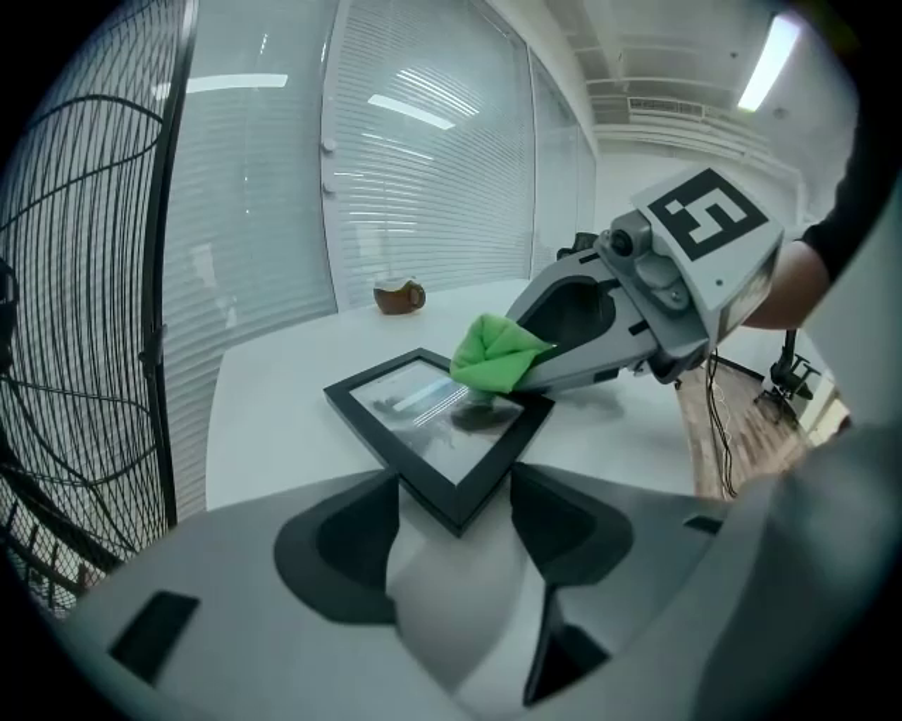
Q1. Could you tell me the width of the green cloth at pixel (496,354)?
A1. I'd say 4.6 centimetres.

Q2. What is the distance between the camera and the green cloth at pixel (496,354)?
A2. It's 14.0 centimetres away.

